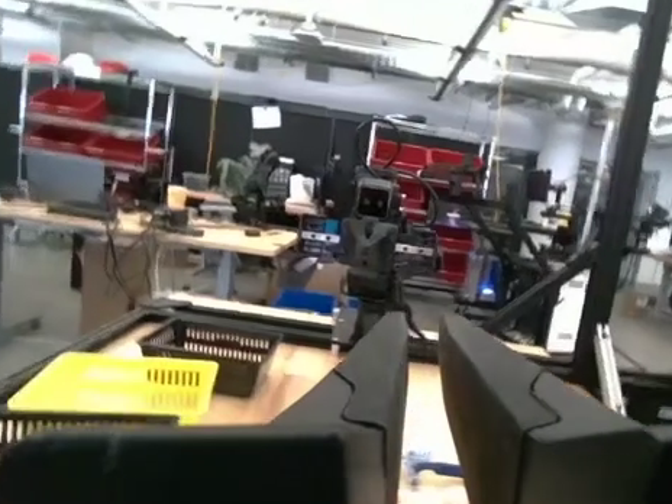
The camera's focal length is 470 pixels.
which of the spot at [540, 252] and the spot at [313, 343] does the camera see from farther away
The spot at [540, 252]

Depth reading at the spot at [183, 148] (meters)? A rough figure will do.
4.0 metres

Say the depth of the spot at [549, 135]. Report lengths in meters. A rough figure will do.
3.8 metres

